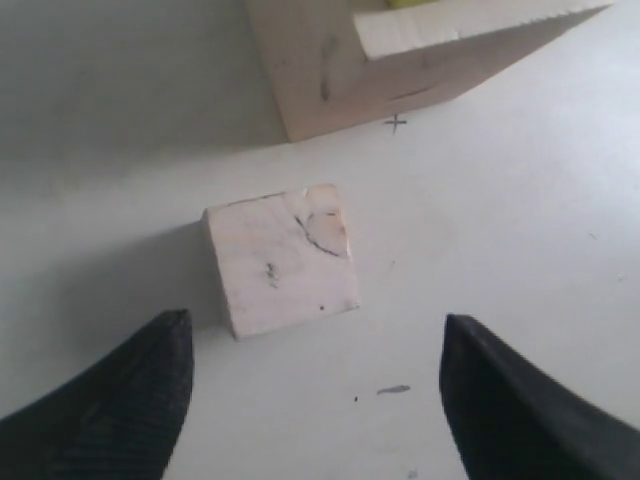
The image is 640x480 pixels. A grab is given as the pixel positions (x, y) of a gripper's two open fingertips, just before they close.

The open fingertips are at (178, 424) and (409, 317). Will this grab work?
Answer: No

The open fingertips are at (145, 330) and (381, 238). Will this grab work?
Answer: Yes

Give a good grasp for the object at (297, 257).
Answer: [[176, 282], [350, 241]]

